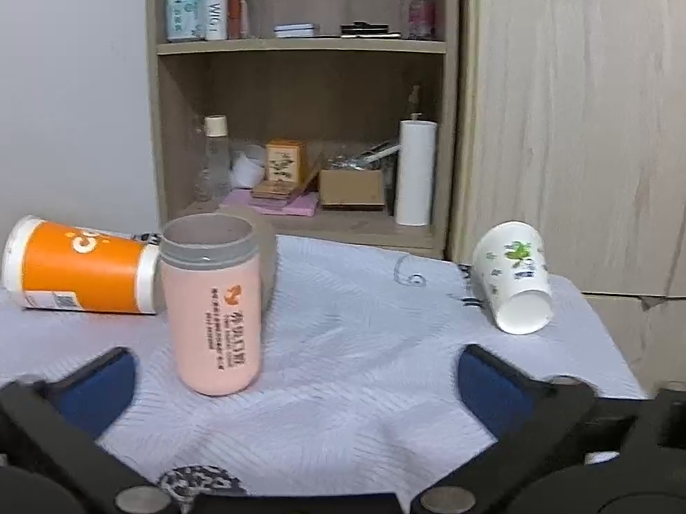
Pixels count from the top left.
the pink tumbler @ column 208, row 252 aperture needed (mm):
58
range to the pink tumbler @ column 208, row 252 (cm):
29.0
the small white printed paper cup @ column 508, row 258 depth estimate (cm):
41.3
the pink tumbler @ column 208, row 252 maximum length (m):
0.122
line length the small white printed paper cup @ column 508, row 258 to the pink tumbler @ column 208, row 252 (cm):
26.2
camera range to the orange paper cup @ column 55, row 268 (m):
0.403
